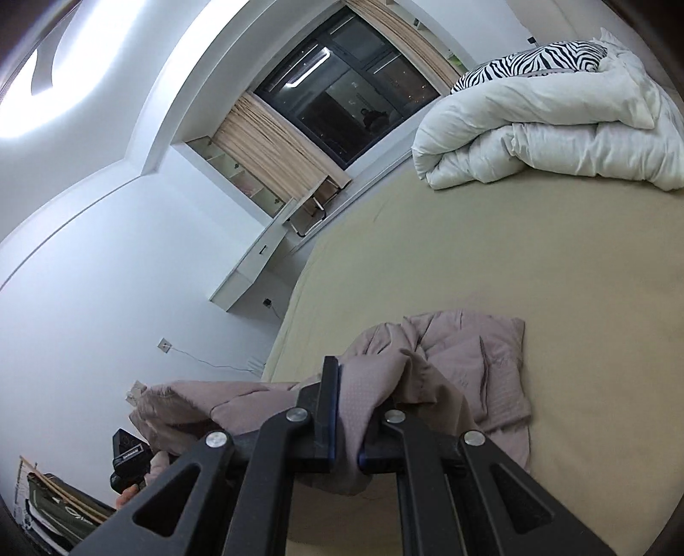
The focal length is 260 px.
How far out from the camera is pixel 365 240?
1.072 metres

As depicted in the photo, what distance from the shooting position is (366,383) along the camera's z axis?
0.315ft

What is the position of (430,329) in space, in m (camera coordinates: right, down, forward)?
(0.143, 0.054, 0.415)

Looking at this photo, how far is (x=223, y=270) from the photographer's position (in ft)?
7.692

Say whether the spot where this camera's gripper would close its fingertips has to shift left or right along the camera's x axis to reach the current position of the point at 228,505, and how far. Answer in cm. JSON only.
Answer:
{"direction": "left", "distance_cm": 3.3}

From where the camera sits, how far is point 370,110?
2418 mm

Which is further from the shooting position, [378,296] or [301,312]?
[301,312]

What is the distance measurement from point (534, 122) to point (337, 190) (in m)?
2.670

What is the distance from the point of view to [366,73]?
211.8 cm

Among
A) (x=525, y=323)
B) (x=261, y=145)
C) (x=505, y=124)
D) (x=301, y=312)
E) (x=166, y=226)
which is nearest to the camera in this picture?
(x=525, y=323)

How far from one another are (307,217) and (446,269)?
2569 millimetres

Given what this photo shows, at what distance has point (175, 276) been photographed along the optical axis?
6.279 ft

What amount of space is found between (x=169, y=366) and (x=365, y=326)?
5.449ft

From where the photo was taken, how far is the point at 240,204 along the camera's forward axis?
2360 millimetres

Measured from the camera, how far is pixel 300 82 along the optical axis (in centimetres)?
224.9

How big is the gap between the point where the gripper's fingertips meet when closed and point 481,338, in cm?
28.0

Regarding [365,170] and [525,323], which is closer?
[525,323]

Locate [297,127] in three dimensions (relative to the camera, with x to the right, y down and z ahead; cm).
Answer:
(-54.0, -200.0, 259.5)

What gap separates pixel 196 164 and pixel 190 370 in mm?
1974

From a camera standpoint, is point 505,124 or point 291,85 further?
point 291,85

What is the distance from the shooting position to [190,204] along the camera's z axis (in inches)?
90.92

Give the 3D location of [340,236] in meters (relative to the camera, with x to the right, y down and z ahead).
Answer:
(-0.012, -0.322, 1.375)

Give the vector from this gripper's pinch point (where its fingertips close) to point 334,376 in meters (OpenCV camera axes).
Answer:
(-0.005, -0.004, -0.025)

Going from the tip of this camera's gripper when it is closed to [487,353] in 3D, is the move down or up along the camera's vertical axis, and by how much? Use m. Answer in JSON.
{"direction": "down", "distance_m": 0.040}

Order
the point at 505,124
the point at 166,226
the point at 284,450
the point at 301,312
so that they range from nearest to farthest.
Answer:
the point at 284,450, the point at 505,124, the point at 301,312, the point at 166,226

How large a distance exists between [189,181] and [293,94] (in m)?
1.549

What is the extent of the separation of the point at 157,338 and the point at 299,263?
1.586 metres
